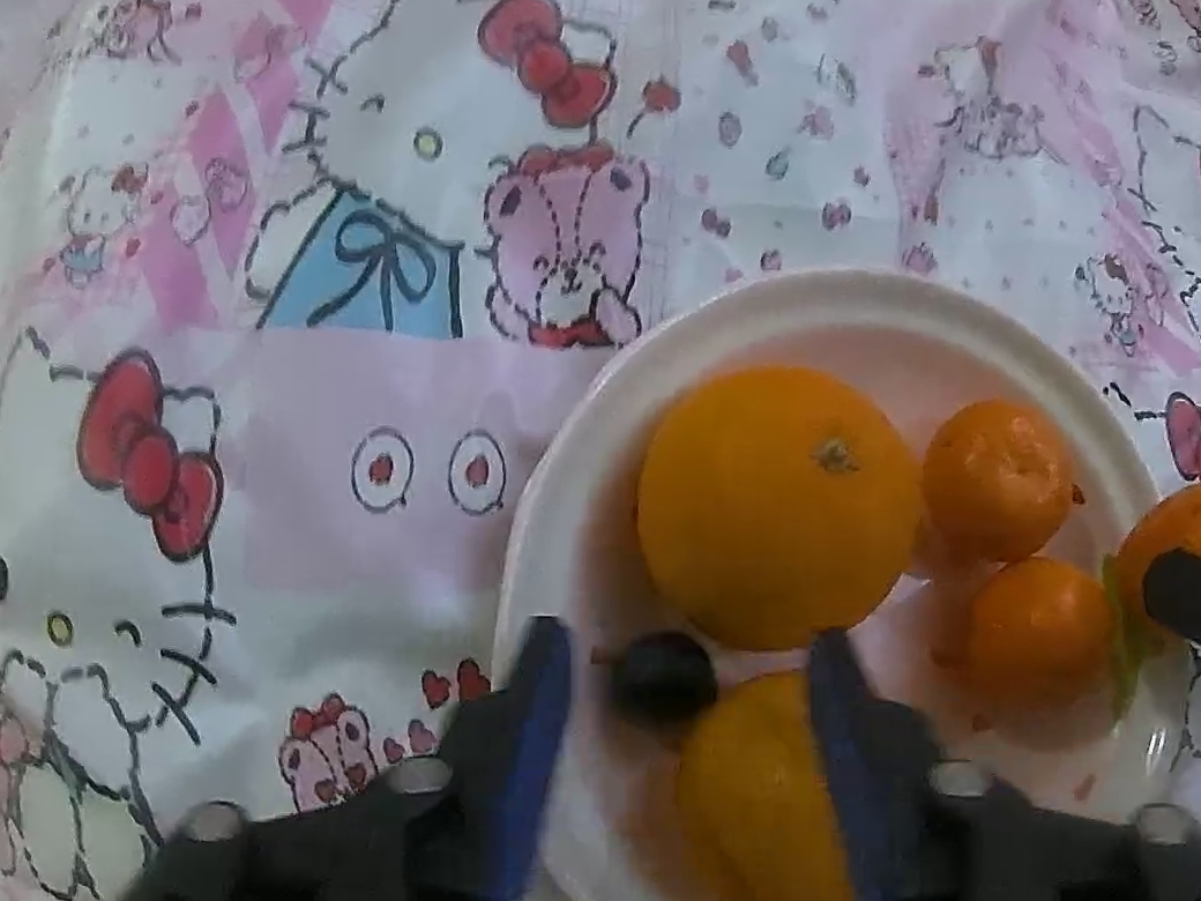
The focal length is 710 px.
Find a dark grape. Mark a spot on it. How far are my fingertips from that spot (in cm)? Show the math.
Where the fingertips would meet: at (684, 649), depth ≈ 13.1 cm
Dark grape: at (665, 683), depth ≈ 14.5 cm
Forward = object depth − fingertip depth = 14.5 − 13.1 = 1.4 cm
Right of the fingertips ≈ -0.4 cm
Down from the fingertips ≈ 1.1 cm
Total distance = √(forward² + right² + down²) = √(1.4² + (-0.4)² + 1.1²) = 1.8 cm
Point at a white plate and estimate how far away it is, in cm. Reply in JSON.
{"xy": [922, 349], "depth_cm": 18.9}
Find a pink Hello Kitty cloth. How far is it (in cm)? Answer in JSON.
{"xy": [325, 83], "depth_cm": 16.6}
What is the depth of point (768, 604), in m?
0.140
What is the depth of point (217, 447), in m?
0.139
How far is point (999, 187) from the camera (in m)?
0.220
